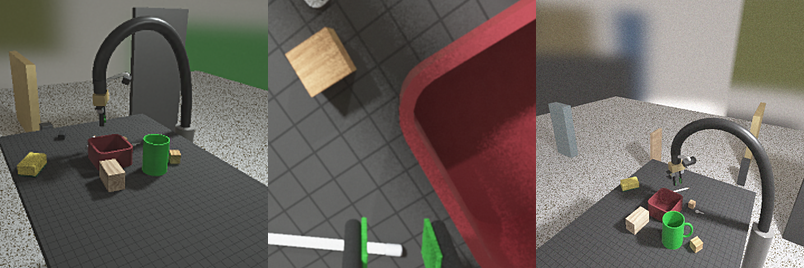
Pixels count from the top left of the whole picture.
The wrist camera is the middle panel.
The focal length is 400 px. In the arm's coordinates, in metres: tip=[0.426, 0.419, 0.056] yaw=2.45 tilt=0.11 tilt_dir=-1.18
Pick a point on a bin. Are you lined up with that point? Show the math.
Bin: at (525, 133)
Where the gripper would land: (396, 170)
Offset right in the image: about 0.082 m
Offset up in the image: about 0.030 m
Image right, in the arm's axes = (cos(yaw), sin(yaw)) = (cos(2.45), sin(2.45)) = (-0.770, 0.638)
Image up, in the arm's axes = (-sin(yaw), cos(yaw)) = (-0.638, -0.770)
Move = offset right * image right + offset up * image up = 0.082 * (-0.770, 0.638) + 0.030 * (-0.638, -0.770) = (-0.082, 0.029) m
Goal = tip + move = (0.426, 0.419) + (-0.082, 0.029) = (0.344, 0.448) m
Length of the move = sqrt((-0.082)^2 + 0.029^2) = 0.087 m
Lined up (within 0.02 m)? 0.087 >= 0.02, so no
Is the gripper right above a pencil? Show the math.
Pencil: at (322, 243)
Where the gripper would land: (396, 170)
Offset right in the image: about -0.051 m
Offset up in the image: about -0.056 m
Image right, in the arm's axes = (cos(yaw), sin(yaw)) = (cos(2.45), sin(2.45)) = (-0.770, 0.638)
Image up, in the arm's axes = (-sin(yaw), cos(yaw)) = (-0.638, -0.770)
Move = offset right * image right + offset up * image up = -0.051 * (-0.770, 0.638) + (-0.056) * (-0.638, -0.770) = (0.075, 0.011) m
Goal = tip + move = (0.426, 0.419) + (0.075, 0.011) = (0.501, 0.430) m
Length of the move = sqrt(0.075^2 + 0.011^2) = 0.076 m
Lined up (within 0.02 m)? 0.076 >= 0.02, so no
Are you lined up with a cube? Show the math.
Cube: at (321, 61)
Where the gripper would land: (396, 170)
Offset right in the image: about -0.047 m
Offset up in the image: about 0.072 m
Image right, in the arm's axes = (cos(yaw), sin(yaw)) = (cos(2.45), sin(2.45)) = (-0.770, 0.638)
Image up, in the arm's axes = (-sin(yaw), cos(yaw)) = (-0.638, -0.770)
Move = offset right * image right + offset up * image up = -0.047 * (-0.770, 0.638) + 0.072 * (-0.638, -0.770) = (-0.010, -0.085) m
Goal = tip + move = (0.426, 0.419) + (-0.010, -0.085) = (0.416, 0.334) m
Length of the move = sqrt((-0.010)^2 + (-0.085)^2) = 0.086 m
Lined up (within 0.02 m)? 0.086 >= 0.02, so no
